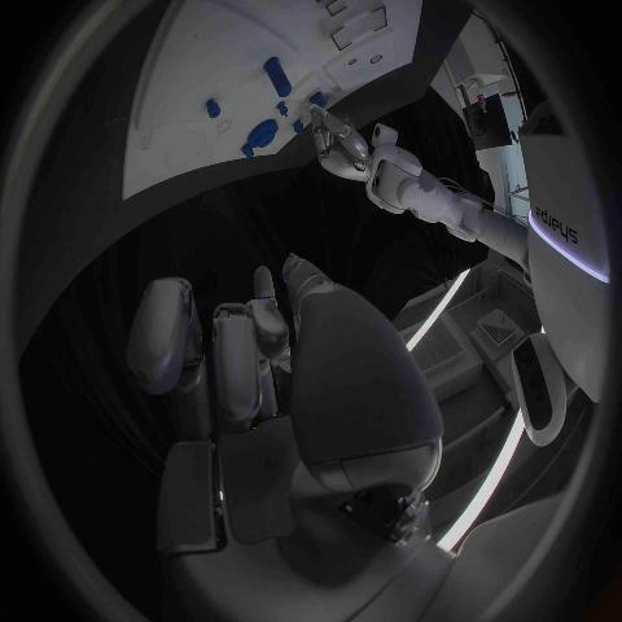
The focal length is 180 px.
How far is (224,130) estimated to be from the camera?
0.636 feet

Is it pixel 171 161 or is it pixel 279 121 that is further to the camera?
pixel 279 121

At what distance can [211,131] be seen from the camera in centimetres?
17.7

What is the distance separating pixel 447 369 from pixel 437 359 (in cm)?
18.5

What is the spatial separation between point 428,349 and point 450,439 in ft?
3.369

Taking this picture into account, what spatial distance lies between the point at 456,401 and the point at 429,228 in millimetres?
2042

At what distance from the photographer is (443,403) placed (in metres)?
1.869

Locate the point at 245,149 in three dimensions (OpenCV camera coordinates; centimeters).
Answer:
(-12.0, -25.1, 27.4)

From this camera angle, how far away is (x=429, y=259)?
1.103m

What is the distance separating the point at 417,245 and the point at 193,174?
128.4 cm

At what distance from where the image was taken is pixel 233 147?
0.254 metres

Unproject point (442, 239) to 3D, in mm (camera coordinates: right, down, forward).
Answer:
(1013, -427, 1033)

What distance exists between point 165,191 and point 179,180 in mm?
29

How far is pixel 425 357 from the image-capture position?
2.029 metres

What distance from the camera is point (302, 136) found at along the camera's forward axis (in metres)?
0.404

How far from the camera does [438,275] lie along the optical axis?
1163 millimetres

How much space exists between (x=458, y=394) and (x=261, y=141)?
295.6 cm

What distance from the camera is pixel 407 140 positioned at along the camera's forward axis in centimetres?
79.2

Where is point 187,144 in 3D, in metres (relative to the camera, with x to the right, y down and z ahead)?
(-0.164, -0.182, 0.164)
